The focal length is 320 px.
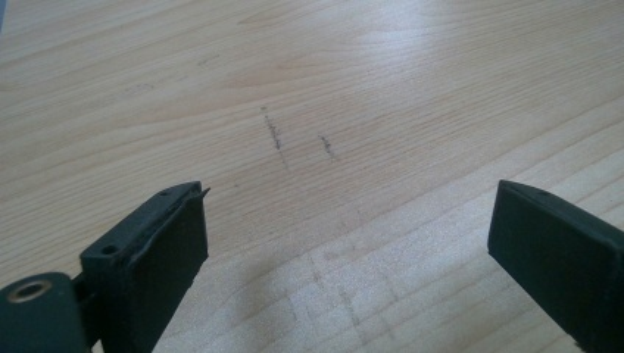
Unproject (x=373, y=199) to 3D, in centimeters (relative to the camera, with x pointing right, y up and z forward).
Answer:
(2.5, -0.9, 13.3)

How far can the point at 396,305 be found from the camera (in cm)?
11.1

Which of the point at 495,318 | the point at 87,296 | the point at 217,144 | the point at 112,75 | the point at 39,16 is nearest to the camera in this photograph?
the point at 87,296

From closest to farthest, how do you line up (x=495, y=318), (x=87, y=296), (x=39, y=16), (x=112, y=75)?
(x=87, y=296) < (x=495, y=318) < (x=112, y=75) < (x=39, y=16)

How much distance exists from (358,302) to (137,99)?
0.161m

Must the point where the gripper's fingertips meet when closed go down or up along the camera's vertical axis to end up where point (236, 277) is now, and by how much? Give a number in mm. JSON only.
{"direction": "down", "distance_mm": 31}

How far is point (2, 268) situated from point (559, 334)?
215mm

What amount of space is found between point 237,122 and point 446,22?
0.446 ft

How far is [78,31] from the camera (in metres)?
0.224

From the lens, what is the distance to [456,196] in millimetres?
130

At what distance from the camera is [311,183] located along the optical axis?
0.460 ft

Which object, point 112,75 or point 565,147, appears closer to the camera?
point 565,147

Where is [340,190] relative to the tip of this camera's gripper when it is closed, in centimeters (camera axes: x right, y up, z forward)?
(0.2, 0.2, 2.3)

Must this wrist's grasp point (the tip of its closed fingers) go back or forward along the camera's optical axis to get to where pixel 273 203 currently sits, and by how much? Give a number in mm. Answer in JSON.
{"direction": "forward", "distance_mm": 23}

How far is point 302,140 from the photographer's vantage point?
0.502 ft

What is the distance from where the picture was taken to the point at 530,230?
7.8 centimetres

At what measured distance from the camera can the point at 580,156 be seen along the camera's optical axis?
13.4 cm

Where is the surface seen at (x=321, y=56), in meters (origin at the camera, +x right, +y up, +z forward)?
(0.005, 0.069, 0.183)

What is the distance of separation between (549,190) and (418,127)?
58 millimetres

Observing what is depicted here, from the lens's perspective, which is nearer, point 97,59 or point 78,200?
point 78,200

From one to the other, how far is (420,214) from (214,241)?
8.4cm

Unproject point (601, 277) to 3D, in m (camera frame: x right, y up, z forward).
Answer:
(0.056, -0.019, 0.061)

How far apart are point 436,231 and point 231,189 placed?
8.8 centimetres

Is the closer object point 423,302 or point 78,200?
point 423,302

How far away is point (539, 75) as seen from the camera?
0.160 meters

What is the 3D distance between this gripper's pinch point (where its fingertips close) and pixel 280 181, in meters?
0.038

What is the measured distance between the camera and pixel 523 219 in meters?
0.080
